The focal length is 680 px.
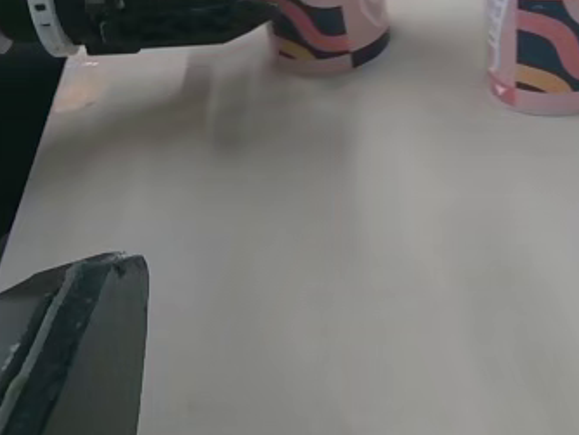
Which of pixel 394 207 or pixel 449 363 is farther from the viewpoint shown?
pixel 394 207

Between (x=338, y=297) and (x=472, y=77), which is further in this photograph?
(x=472, y=77)

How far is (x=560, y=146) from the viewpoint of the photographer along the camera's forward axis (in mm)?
269

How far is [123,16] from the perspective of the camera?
1.017 ft

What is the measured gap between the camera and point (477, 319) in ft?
0.70

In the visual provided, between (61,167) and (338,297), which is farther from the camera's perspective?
(61,167)

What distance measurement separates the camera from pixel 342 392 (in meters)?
0.20

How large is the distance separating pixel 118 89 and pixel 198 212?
0.14 m

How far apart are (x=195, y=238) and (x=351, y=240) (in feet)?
0.21

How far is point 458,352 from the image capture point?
204 mm

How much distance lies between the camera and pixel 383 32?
341 mm

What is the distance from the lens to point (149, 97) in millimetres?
378

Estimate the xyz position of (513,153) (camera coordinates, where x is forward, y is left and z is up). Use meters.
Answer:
(0.272, -0.091, 0.026)

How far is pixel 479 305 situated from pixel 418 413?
0.04 meters

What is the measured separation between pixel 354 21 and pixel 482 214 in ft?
0.41

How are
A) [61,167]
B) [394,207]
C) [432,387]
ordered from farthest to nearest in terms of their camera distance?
[61,167]
[394,207]
[432,387]

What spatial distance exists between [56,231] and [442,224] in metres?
0.17

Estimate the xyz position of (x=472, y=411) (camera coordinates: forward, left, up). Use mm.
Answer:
(188, -51, -54)

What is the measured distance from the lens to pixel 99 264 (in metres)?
0.08

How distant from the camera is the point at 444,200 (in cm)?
26.0

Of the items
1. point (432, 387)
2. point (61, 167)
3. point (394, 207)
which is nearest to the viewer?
point (432, 387)

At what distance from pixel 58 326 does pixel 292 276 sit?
17.7cm

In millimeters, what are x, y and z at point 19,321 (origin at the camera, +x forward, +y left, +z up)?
(71, 28, -11)
